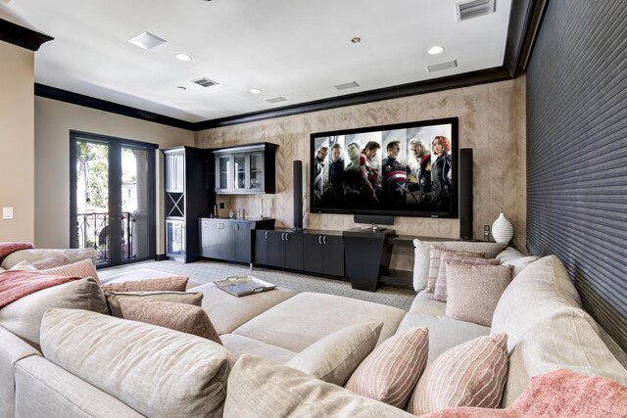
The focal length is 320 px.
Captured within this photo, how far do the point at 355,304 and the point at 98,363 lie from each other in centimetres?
166

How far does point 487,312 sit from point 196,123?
6.51 meters

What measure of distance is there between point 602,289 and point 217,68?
4.13 meters

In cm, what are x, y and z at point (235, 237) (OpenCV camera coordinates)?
(-141, 51, 579)

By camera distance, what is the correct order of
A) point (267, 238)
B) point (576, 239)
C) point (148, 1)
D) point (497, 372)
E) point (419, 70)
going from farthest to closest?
point (267, 238) → point (419, 70) → point (148, 1) → point (576, 239) → point (497, 372)

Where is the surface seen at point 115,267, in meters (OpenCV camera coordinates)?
(-3.47, 1.03, 5.59)

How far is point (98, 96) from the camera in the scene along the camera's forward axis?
16.5 ft

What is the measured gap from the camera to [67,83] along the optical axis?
4484 mm

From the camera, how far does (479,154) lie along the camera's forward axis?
420cm

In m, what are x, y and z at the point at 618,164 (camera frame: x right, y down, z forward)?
(1.17, -0.17, 1.23)

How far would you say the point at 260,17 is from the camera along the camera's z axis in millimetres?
2850

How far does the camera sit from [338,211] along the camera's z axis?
5.17 m

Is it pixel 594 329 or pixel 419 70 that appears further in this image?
pixel 419 70

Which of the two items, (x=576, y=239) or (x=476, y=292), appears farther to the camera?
(x=476, y=292)

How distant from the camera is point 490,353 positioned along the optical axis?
931 millimetres

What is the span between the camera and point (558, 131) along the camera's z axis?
213cm

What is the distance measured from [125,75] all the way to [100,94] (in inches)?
43.3

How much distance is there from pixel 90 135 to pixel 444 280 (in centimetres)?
570

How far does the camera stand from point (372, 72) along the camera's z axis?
13.5 ft

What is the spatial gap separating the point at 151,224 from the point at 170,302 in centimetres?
557

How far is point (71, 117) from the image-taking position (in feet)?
16.2

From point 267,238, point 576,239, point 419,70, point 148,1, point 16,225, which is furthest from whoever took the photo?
point 267,238

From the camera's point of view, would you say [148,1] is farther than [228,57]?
No
